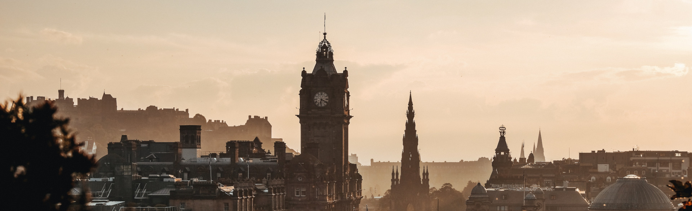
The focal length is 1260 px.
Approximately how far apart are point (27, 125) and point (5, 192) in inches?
123

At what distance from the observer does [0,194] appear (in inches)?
1930

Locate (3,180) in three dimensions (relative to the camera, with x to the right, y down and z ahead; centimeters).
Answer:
(-1344, 292, 4941)

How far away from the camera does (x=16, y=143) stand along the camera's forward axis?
50094 mm

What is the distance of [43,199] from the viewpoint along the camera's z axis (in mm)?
50156

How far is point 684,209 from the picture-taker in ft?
130

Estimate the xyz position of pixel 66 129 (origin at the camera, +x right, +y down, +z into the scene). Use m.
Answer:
(-11.31, 0.96, 51.06)

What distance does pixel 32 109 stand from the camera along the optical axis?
2002 inches

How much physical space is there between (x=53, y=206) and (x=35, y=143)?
2.60 meters

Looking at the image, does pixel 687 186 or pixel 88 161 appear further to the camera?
pixel 88 161

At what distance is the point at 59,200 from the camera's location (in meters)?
50.5

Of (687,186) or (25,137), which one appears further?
(25,137)

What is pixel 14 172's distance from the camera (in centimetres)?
5041

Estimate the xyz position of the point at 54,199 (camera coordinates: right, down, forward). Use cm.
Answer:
(-1165, 376, 5047)

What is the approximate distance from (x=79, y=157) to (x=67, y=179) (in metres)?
1.02

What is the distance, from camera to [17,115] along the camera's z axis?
51094mm

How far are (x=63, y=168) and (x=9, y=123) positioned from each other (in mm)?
2804

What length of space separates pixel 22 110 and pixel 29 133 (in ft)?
3.15

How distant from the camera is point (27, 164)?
5031 cm

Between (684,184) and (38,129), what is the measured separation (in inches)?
1015
